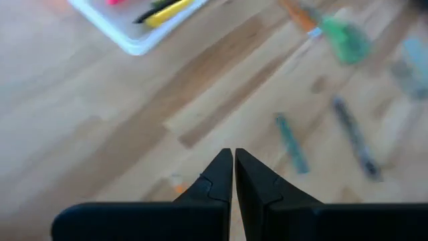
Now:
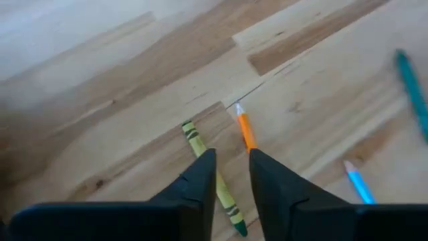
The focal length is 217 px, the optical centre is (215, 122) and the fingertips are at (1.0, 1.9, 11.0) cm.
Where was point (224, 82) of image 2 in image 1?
[163, 162]
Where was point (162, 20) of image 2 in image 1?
[108, 119]
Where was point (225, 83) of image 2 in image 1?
[165, 162]
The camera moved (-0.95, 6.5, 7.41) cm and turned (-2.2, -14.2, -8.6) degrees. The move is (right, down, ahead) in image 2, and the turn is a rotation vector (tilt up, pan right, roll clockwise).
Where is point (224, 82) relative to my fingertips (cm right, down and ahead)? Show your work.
In image 1: (163, 162)
Lens distortion: small
With the camera's turn undone = (163, 162) rotated by (2.2, 14.2, 8.6) degrees = (213, 148)
Parallax in y = 148 - 82 = 66 px
Pixels from centre = 148 - 122 = 26 px
Depth = (focal length * move down - pixels from centre * move ahead) / parallax = (217 * 6.5 - 26 * 7.41) / 66 = (1410.5 - 192.66) / 66 = 1217.84 / 66 = 18.5 cm
Right of the camera = (x - centre x) * depth / focal length = (224 - 215) * 18.5 / 217 = 0.8 cm
Down from the camera = (y - centre y) * depth / focal length = (82 - 122) * 18.5 / 217 = -3.4 cm
Offset = (right, down, depth) - fingertips = (0.8, -3.4, 18.5) - (1.0, 1.9, 11.0) = (-0.2, -5.3, 7.5) cm
Between the fingers? no
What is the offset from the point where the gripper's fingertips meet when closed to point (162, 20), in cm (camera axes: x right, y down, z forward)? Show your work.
In image 1: (108, 119)
Lens distortion: small
With the camera's turn undone = (108, 119) rotated by (2.2, 14.2, 8.6) degrees = (170, 100)
Parallax in y = 100 - 20 = 80 px
Pixels from centre = 100 - 122 = -22 px
Depth = (focal length * move down - pixels from centre * move ahead) / parallax = (217 * 6.5 - (-22) * 7.41) / 80 = (1410.5 - (-163.02)) / 80 = 1573.52 / 80 = 19.7 cm
Right of the camera = (x - centre x) * depth / focal length = (162 - 215) * 19.7 / 217 = -4.8 cm
Down from the camera = (y - centre y) * depth / focal length = (20 - 122) * 19.7 / 217 = -9.3 cm
Offset = (right, down, depth) - fingertips = (-4.8, -9.3, 19.7) - (1.0, 1.9, 11.0) = (-5.8, -11.2, 8.7) cm
Between the fingers? no
